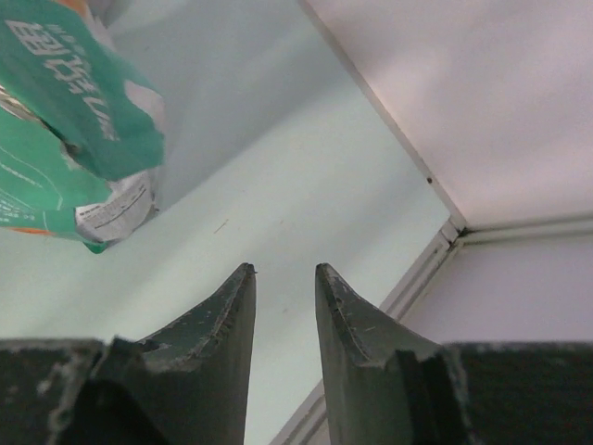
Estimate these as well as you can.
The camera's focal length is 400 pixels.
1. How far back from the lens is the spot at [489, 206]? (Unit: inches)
Approx. 25.9 in.
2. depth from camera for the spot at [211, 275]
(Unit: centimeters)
Approx. 49.7 cm.
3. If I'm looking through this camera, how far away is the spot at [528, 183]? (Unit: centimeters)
Approx. 58.2 cm.
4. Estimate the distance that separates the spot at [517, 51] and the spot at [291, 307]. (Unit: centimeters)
Approx. 41.9 cm.
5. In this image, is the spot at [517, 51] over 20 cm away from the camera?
Yep.
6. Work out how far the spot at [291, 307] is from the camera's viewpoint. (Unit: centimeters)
Approx. 53.9 cm.
